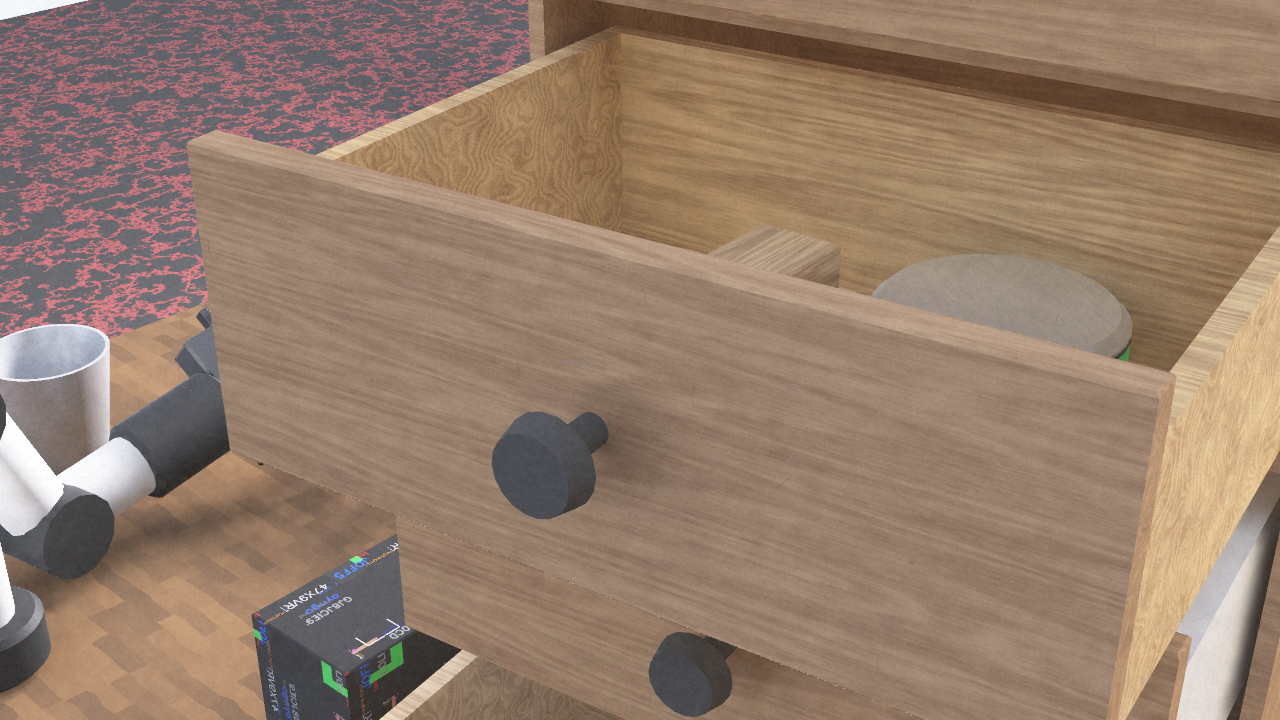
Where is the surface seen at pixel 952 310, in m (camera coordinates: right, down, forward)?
(0.101, -0.016, 0.523)

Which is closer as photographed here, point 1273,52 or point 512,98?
point 1273,52

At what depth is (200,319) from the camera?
3.787 feet

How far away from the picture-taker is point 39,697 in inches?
37.75

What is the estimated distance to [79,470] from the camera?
1.05m

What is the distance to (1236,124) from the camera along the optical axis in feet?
2.27

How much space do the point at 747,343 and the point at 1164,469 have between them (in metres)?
0.10

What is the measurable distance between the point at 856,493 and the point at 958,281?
0.582 feet

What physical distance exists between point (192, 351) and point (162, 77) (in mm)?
3918

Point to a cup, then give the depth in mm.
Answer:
(60, 401), 1142 mm

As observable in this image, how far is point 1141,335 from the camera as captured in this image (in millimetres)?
560

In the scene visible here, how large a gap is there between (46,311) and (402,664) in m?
2.92

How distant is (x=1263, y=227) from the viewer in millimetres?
522

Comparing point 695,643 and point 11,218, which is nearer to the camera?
point 695,643

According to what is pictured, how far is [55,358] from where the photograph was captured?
1.21m

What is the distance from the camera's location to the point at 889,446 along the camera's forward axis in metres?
0.37

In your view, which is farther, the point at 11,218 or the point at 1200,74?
the point at 11,218

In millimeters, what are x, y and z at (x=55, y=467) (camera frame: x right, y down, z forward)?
(-425, 78, 1172)
